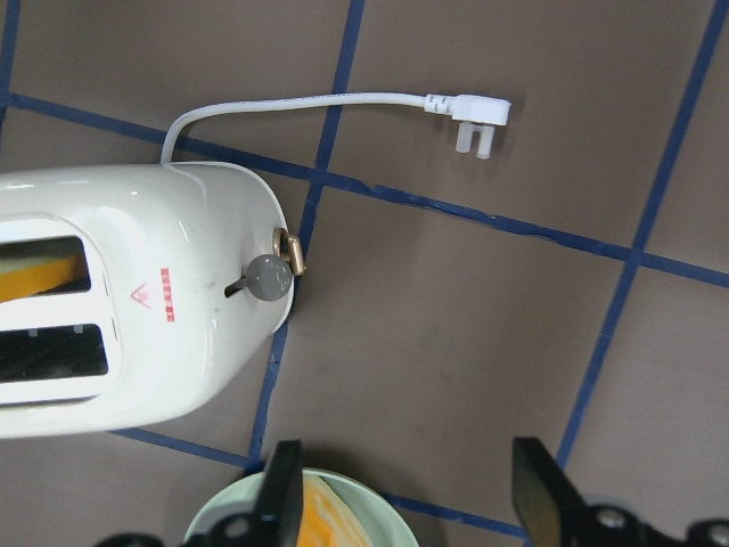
- The surface at [639, 246] and the surface at [281, 268]: which of them is farther from the lens? Tell me briefly.
- The surface at [639, 246] is further away.
- Nearer to camera: the surface at [114, 491], or the surface at [702, 280]? Tell me briefly.
- Pretty sure it's the surface at [702, 280].
- So how far away from us is the surface at [564, 357] in this picture? Tell me briefly.
- 15.8 inches, roughly.
